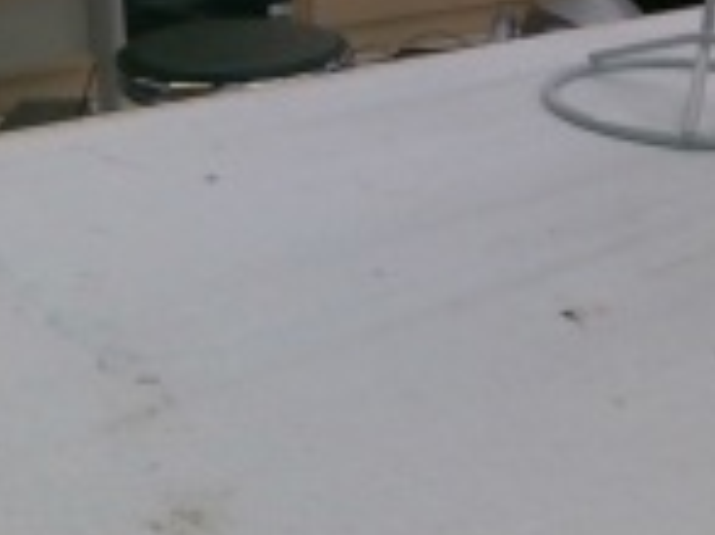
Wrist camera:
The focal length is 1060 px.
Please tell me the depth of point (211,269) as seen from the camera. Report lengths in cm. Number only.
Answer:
35.1
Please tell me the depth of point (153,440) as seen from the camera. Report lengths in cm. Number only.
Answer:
25.2
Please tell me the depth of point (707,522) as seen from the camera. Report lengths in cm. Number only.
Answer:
22.9
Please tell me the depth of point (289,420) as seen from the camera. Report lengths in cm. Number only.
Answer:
26.2
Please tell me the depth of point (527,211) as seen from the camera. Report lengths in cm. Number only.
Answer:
41.1
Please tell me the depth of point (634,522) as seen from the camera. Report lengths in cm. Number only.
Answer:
22.8
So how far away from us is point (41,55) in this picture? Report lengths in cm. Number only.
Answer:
178.4
